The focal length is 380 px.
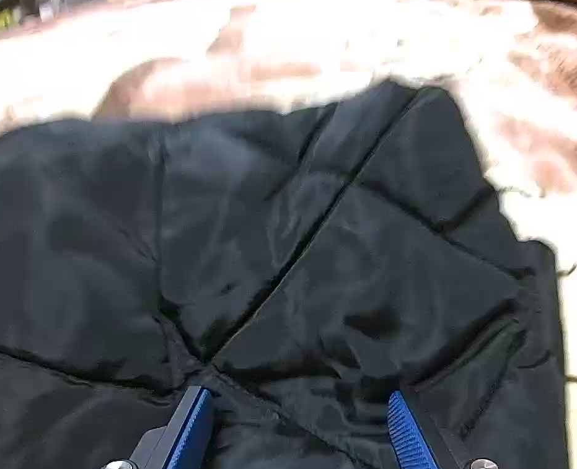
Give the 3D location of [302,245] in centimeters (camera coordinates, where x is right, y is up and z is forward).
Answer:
(0.5, -0.4, 14.4)

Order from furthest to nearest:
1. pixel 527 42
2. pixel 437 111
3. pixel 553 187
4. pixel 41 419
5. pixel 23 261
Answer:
pixel 527 42 > pixel 553 187 > pixel 437 111 > pixel 23 261 > pixel 41 419

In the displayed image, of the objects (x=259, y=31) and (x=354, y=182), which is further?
(x=259, y=31)

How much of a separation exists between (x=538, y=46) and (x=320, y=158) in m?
0.589

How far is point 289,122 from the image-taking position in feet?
0.576

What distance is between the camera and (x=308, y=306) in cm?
13.3

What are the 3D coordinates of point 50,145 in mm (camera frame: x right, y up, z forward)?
(-115, 48, 157)

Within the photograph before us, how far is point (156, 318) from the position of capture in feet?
0.436

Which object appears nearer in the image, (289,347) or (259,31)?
(289,347)

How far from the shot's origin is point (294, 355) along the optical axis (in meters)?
0.125

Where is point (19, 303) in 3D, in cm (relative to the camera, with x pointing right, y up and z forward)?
(-10.4, -2.1, 11.8)

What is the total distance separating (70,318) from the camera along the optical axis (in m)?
0.121

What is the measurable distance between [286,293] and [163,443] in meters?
0.070

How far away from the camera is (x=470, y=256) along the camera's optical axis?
143 millimetres

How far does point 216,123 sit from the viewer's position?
0.588 feet

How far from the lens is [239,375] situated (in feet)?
0.409

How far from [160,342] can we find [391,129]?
12.9 cm

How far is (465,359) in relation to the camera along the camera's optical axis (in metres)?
0.126

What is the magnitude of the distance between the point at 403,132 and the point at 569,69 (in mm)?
477

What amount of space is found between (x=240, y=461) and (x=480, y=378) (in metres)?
0.092

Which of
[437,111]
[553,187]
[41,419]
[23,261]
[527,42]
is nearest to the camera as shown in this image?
[41,419]

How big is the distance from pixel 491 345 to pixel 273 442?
0.090 meters

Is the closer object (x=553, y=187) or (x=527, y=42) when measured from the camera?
(x=553, y=187)
